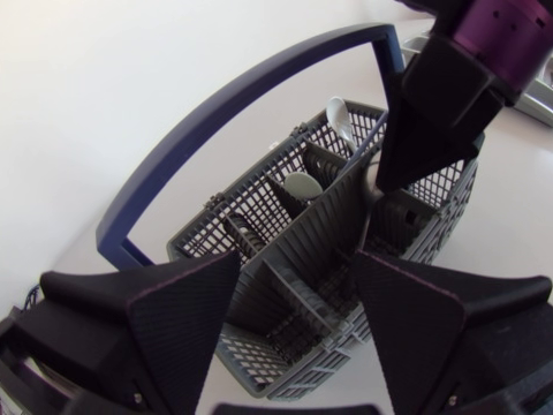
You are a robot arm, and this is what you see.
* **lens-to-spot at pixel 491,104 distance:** 7.4 centimeters
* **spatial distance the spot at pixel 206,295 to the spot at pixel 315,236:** 13.1 centimeters
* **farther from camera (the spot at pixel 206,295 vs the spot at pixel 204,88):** the spot at pixel 204,88
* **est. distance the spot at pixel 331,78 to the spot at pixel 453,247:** 43.7 centimeters
